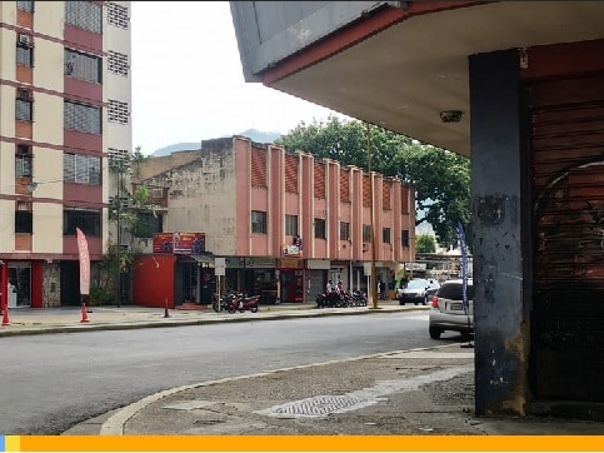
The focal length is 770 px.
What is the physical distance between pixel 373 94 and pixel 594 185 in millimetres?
2888

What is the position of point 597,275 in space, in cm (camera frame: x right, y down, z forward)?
(302, 51, 782)

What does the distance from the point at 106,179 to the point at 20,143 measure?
5.87 m

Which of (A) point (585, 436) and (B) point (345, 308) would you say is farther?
(B) point (345, 308)

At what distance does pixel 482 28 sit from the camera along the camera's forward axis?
7097 millimetres

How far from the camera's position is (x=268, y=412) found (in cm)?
861

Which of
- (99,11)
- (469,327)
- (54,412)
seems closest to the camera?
(54,412)

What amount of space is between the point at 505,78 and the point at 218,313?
98.0ft

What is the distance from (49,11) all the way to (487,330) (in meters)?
5.19

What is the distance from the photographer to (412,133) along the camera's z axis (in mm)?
12334

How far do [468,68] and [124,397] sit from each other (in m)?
6.22

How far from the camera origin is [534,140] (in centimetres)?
812

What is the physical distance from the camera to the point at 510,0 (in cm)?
631

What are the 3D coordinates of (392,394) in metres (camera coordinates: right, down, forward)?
(1.16, 2.16, 9.89)

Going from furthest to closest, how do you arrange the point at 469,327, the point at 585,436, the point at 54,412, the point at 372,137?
1. the point at 372,137
2. the point at 469,327
3. the point at 54,412
4. the point at 585,436

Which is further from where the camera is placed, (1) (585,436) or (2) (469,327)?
(2) (469,327)

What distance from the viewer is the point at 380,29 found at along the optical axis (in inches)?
264

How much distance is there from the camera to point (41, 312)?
36.6 meters

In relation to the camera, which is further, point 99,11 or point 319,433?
point 99,11

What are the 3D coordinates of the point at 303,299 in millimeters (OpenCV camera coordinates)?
(85, 4710, 49771)

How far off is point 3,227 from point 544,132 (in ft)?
118

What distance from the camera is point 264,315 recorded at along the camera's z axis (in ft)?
109

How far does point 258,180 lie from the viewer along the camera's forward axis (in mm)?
45350
